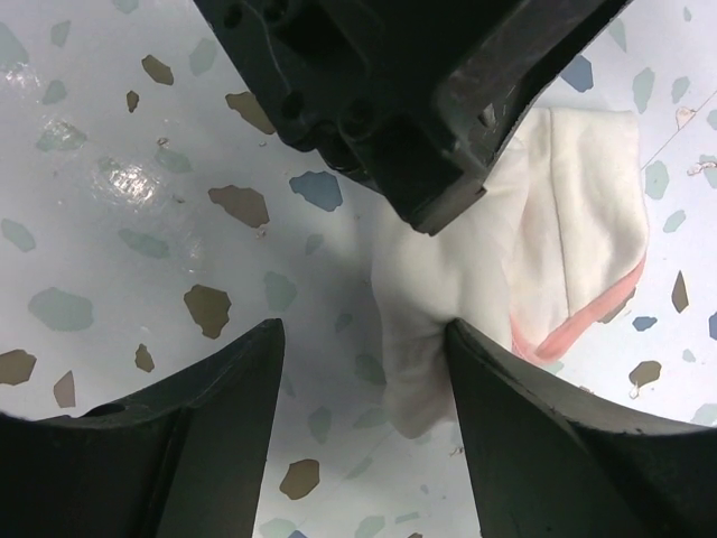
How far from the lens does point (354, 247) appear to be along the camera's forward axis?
159 millimetres

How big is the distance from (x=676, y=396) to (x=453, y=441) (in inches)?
4.28

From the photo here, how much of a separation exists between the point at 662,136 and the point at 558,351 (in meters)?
0.094

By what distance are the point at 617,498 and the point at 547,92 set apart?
0.478ft

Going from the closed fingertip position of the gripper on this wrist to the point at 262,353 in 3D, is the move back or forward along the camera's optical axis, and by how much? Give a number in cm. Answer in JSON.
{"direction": "back", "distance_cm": 3.0}

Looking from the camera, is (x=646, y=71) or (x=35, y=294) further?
(x=646, y=71)

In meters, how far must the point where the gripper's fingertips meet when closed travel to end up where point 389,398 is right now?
0.029

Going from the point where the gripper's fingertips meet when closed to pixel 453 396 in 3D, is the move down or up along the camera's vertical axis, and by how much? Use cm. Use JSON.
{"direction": "down", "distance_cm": 2.5}

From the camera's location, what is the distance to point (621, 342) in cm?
18.9

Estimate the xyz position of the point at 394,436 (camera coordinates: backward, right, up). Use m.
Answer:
(-0.179, 0.011, -0.065)

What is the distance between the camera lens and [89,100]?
13.4 cm

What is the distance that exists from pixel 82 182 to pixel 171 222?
0.029 m

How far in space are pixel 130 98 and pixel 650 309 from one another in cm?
21.4

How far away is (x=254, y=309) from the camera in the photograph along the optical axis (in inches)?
6.19

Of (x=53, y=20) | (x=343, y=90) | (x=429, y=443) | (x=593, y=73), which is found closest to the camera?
(x=343, y=90)

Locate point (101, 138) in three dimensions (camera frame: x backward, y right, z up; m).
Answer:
(-0.137, -0.084, 0.043)

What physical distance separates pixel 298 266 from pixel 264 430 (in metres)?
0.058

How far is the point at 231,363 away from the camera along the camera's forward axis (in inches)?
3.99

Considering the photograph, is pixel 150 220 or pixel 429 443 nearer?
pixel 150 220

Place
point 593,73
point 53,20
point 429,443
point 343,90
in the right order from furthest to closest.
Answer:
point 429,443
point 593,73
point 53,20
point 343,90

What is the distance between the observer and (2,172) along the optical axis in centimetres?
13.4

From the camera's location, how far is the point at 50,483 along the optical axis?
1.82 inches

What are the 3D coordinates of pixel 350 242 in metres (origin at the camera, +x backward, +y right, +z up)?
(-0.158, -0.006, 0.012)

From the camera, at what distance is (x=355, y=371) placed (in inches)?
6.67

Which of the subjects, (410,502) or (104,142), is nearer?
(104,142)

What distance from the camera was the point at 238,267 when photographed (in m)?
0.153

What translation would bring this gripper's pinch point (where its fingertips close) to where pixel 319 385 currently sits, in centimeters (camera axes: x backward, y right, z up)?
(-1.9, -1.7, -2.4)
